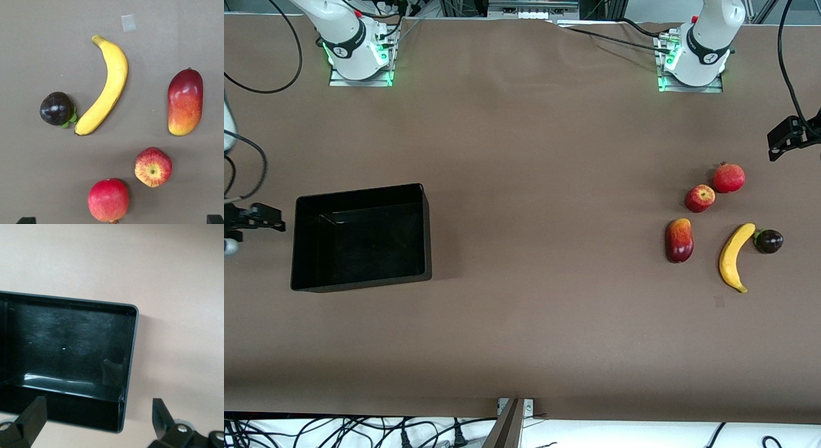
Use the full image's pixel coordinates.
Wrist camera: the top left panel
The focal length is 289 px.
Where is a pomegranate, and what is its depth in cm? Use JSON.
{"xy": [109, 199], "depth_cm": 51.6}
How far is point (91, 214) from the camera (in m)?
0.587
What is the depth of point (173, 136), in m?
0.562
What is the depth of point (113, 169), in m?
0.575
